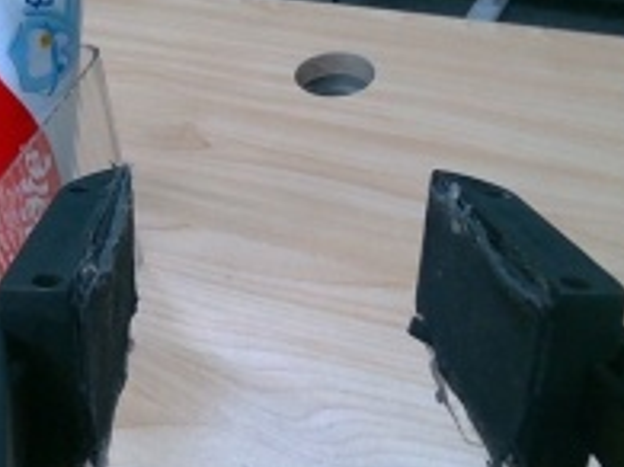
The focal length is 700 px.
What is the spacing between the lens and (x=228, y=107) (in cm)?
42.1

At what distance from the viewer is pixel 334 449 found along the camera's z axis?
0.267 metres

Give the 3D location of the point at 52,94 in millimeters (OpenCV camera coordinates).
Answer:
(-92, -49, 235)

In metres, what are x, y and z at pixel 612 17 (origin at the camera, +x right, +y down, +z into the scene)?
(0.687, -0.501, 1.677)

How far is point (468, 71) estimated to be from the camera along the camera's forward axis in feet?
1.425

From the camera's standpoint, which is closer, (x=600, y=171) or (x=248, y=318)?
(x=248, y=318)

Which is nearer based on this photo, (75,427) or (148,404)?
(75,427)

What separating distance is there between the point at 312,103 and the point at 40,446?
1.183ft

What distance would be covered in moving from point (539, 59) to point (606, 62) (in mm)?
37

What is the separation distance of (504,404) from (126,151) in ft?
1.135

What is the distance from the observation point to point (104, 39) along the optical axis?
0.487 meters

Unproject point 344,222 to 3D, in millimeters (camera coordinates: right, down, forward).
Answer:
(15, -6, 350)

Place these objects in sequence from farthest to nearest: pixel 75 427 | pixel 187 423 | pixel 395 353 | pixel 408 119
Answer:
pixel 408 119 → pixel 395 353 → pixel 187 423 → pixel 75 427

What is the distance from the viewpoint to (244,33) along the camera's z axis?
0.480 metres

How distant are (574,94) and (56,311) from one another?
39.6 cm

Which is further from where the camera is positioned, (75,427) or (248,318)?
(248,318)

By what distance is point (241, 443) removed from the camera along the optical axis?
27.0 cm

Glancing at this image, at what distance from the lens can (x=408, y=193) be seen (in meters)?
0.362

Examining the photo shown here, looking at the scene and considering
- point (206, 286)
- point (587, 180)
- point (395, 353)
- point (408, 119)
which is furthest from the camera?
point (408, 119)

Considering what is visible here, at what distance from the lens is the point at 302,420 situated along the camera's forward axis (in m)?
0.276

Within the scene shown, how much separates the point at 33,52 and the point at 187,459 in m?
0.160

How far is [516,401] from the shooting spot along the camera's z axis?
8.0cm

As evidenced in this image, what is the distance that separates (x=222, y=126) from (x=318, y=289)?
137 mm
